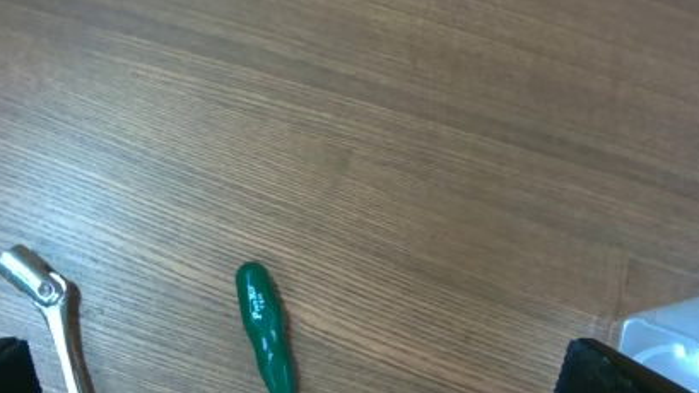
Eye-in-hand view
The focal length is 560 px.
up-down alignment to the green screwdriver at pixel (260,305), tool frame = down 4 in
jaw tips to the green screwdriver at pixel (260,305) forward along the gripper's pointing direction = 5 in
